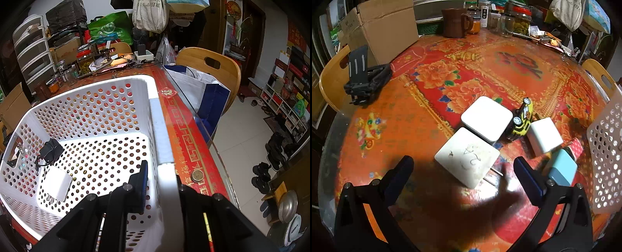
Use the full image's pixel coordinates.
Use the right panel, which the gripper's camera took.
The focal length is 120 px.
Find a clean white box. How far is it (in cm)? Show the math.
Position in the image: (486, 118)
Opposite edges: (469, 106), (504, 130)
Size in the image = sqrt((504 - 469)^2 + (130 - 106)^2) = 42 px
Real size ≈ 4.9 cm
Distance from the camera = focal length * real size / size in the image = 120 * 4.9 / 42 = 14.0 cm
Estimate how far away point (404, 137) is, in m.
0.160
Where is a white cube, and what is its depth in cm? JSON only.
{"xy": [543, 135], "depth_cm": 12.7}
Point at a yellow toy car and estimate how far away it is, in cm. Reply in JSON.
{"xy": [522, 121], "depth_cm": 13.2}
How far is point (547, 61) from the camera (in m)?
0.311
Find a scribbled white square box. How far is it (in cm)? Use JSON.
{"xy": [467, 157], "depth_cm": 11.6}
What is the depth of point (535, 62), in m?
0.287
